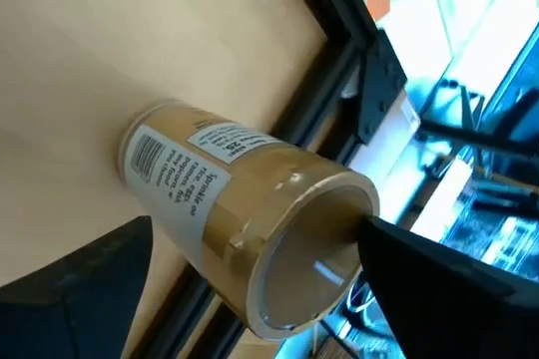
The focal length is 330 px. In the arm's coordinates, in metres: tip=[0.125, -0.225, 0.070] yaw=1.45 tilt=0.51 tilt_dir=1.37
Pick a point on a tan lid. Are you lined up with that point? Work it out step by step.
Tan lid: at (234, 214)
Going straight down, the gripper lands at: (254, 237)
Gap right in the image ≈ -0.011 m
Gap up in the image ≈ 0.014 m
Image right, in the arm's axes = (cos(yaw), sin(yaw)) = (cos(1.45), sin(1.45)) = (0.121, 0.993)
Image up, in the arm's axes = (-sin(yaw), cos(yaw)) = (-0.993, 0.121)
Move = gap right × image right + gap up × image up = -0.011 × (0.121, 0.993) + 0.014 × (-0.993, 0.121) = (-0.015, -0.009) m
Goal = tip + move = (0.125, -0.225) + (-0.015, -0.009) = (0.110, -0.234) m
Length of the move = √((-0.015)² + (-0.009)²) = 0.017 m
Lined up (within 0.02 m)? 0.017 < 0.02, so yes
